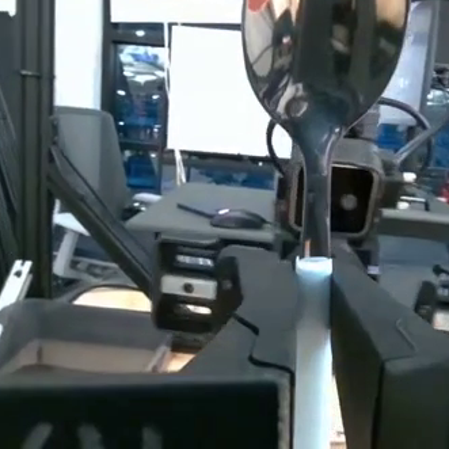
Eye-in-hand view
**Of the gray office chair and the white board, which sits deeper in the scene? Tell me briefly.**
The white board.

